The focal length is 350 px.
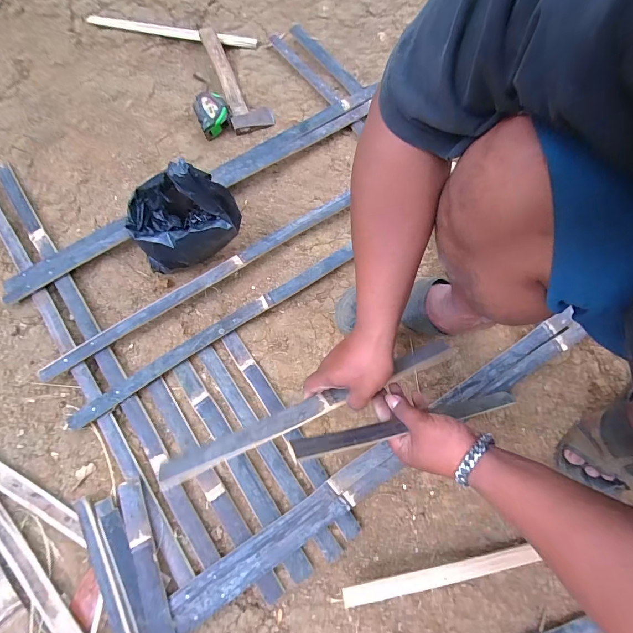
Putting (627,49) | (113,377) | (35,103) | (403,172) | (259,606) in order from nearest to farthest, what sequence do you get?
(627,49) → (403,172) → (259,606) → (113,377) → (35,103)

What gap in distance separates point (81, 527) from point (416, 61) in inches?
27.76

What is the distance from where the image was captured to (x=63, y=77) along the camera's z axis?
77.2cm

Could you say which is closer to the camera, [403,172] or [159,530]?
[403,172]

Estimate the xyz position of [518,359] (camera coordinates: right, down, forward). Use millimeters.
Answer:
(342, 73, 584)

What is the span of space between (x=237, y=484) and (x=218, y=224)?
0.409m

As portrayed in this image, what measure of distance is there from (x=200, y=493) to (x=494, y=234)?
54.2 centimetres

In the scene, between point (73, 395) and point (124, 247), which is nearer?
point (73, 395)

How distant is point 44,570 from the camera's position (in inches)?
19.89

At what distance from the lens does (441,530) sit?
0.544 metres

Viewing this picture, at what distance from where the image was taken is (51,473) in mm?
543

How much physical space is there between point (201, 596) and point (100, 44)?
1.125m

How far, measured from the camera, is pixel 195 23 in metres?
0.826

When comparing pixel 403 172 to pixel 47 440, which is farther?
pixel 47 440

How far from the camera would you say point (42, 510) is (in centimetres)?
52.2

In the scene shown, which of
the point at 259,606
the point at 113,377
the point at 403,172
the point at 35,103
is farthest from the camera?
the point at 35,103

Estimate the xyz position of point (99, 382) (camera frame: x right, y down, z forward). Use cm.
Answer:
(-37.3, 11.4, 59.5)

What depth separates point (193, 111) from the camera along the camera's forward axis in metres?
0.733

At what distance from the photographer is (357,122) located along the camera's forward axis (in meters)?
0.706

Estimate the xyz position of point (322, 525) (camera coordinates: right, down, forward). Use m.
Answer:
(0.010, 0.313, 0.516)

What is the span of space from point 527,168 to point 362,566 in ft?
1.883

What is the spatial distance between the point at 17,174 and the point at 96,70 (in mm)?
296

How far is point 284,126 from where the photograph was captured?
0.753 m
